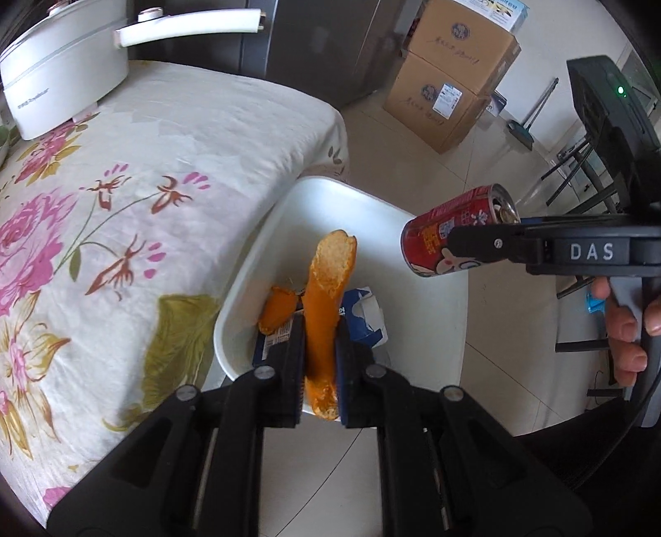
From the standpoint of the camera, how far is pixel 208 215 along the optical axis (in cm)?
15.7

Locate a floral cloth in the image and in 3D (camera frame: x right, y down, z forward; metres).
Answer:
(165, 144), at (-0.139, -0.104, 0.181)

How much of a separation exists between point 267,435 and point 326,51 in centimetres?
79.1

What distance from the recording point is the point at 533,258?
0.07m

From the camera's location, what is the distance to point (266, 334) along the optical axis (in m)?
0.34

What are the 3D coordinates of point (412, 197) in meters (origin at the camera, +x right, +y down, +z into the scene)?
(0.266, -0.178, 0.675)

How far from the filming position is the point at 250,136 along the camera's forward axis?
0.20 metres

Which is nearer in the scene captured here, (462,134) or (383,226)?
(383,226)

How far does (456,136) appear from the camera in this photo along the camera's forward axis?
827 millimetres

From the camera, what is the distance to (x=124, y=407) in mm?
94

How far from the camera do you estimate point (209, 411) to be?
0.207 feet

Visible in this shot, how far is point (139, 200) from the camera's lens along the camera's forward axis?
15.0cm

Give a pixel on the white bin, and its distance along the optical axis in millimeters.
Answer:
(383, 231), 293 millimeters

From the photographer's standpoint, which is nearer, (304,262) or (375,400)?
(375,400)

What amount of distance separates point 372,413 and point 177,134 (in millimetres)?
254

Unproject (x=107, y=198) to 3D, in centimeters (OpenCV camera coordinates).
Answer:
(-16.8, -4.9, 14.5)

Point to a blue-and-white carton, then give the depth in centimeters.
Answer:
(366,316), 31.1 centimeters

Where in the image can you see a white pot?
[62,70]

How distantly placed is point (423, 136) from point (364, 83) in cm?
30.6

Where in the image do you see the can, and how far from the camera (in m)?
[443,234], 0.147 m

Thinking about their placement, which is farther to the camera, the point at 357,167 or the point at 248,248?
the point at 357,167

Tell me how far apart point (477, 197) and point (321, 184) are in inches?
6.61
